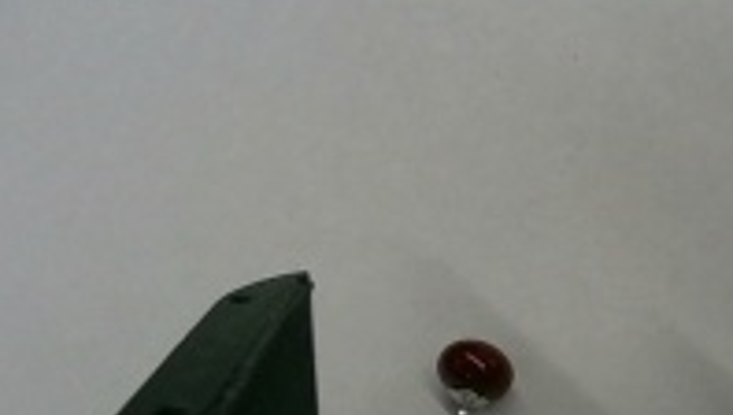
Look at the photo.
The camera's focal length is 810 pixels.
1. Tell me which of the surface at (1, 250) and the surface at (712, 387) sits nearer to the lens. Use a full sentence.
Of the surface at (1, 250) and the surface at (712, 387), the camera is closer to the surface at (712, 387).
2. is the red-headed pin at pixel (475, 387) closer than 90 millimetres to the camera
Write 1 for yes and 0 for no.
0
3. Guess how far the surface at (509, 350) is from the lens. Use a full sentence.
The camera is separated from the surface at (509, 350) by 126 millimetres.
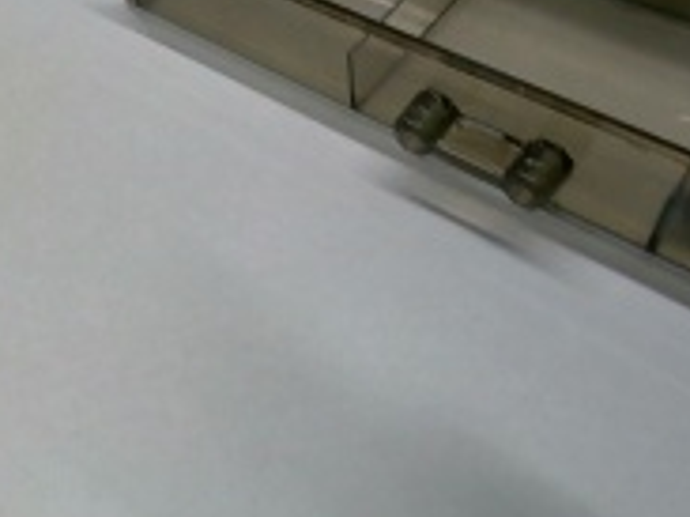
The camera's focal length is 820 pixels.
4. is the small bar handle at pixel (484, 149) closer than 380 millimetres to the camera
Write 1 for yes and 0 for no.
1
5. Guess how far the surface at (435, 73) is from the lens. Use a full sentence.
The camera is separated from the surface at (435, 73) by 163 millimetres.
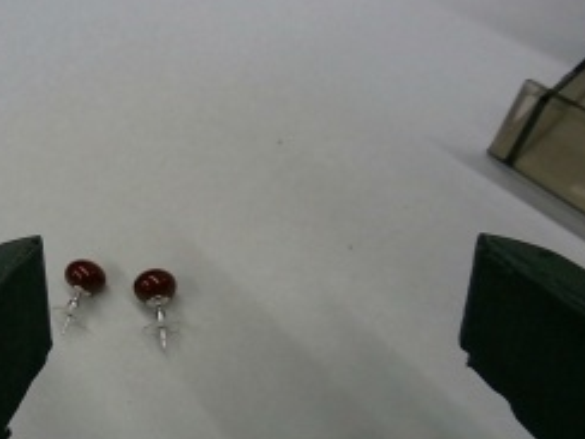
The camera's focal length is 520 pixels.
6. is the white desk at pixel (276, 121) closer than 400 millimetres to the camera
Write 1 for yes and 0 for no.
1
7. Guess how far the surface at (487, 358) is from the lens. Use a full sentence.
The camera is separated from the surface at (487, 358) by 95 millimetres.
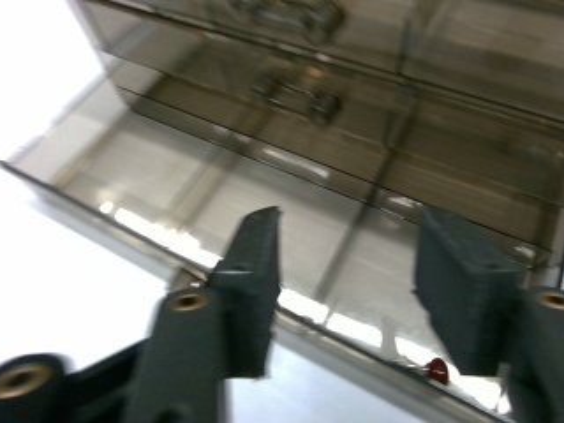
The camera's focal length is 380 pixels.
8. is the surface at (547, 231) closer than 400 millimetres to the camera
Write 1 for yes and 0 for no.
1
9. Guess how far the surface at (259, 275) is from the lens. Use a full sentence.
The camera is separated from the surface at (259, 275) by 73 millimetres.
